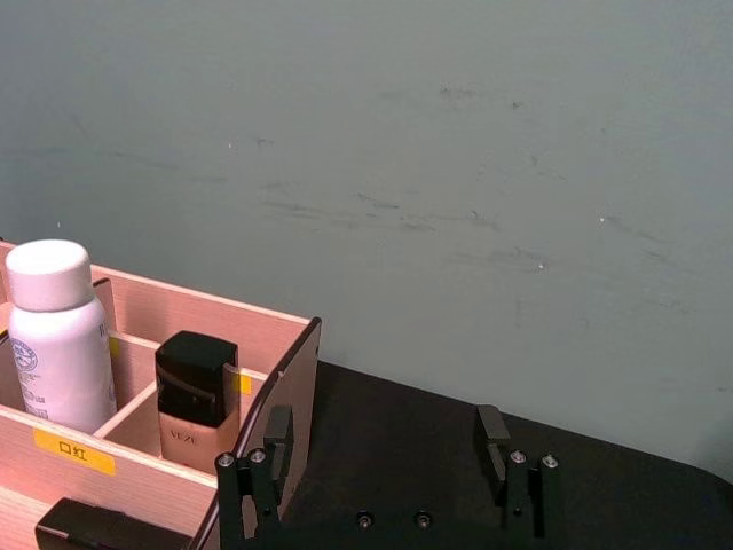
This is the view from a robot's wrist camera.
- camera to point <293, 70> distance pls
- 0.399m
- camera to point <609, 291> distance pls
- 0.389m
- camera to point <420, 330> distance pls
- 0.456m
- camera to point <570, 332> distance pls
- 0.412m
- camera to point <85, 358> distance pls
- 0.239m
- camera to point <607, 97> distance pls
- 0.338m
